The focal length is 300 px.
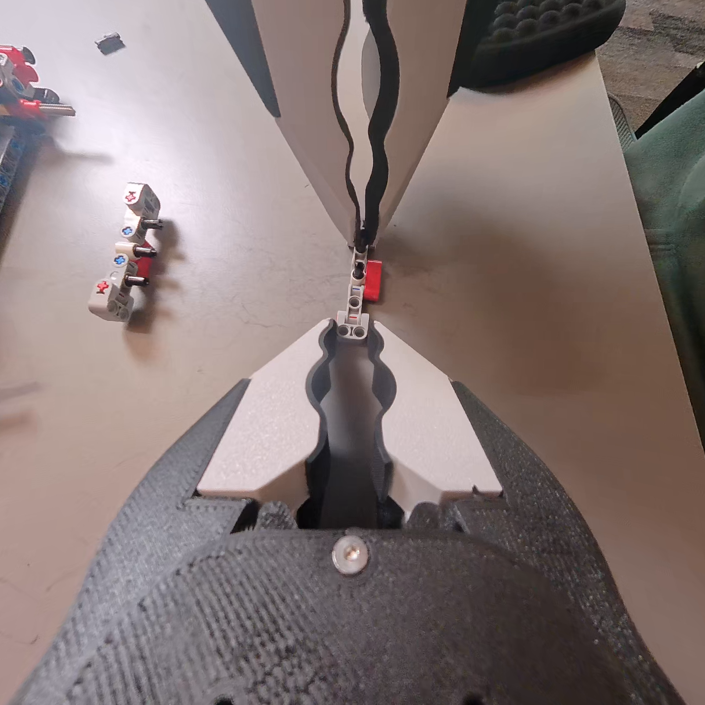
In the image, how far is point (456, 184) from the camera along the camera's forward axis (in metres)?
0.189

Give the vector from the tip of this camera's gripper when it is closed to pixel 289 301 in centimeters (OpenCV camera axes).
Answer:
(-3.4, -1.3, 0.5)

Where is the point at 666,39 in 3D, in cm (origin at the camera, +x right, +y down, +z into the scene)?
(158.3, -157.7, 149.0)

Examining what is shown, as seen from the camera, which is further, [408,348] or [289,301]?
[289,301]

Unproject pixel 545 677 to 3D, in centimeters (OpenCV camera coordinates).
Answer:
(2.5, 4.2, 3.8)

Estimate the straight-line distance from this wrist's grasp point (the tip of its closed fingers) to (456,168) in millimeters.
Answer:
132

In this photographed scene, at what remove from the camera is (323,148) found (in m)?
0.108

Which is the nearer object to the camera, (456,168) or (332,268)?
(332,268)

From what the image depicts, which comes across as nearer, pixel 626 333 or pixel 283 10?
pixel 283 10

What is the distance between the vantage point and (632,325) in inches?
6.64

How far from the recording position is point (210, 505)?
61 millimetres

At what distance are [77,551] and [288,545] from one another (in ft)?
0.425

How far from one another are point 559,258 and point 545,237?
1.6 cm

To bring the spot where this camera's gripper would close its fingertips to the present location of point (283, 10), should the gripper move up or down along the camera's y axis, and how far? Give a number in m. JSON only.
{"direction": "up", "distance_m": 0.078}

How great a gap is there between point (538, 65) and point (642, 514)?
298 mm

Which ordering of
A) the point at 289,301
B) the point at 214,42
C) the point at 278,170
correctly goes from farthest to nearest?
1. the point at 214,42
2. the point at 278,170
3. the point at 289,301

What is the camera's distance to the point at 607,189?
19.7 cm

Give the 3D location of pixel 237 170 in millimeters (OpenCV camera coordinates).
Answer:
(-69, -110, 179)

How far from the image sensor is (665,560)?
13.5 cm

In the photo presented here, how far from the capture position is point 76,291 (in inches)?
5.91

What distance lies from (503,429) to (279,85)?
0.122 meters

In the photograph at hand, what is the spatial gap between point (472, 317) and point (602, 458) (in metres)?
0.093

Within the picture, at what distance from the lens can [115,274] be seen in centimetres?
13.8

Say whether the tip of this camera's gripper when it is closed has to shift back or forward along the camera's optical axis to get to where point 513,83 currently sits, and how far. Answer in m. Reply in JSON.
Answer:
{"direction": "forward", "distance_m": 0.067}

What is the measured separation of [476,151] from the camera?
0.649 ft

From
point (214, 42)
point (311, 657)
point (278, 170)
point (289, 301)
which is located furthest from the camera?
point (214, 42)

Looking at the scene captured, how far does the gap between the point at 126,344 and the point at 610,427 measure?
0.807 feet
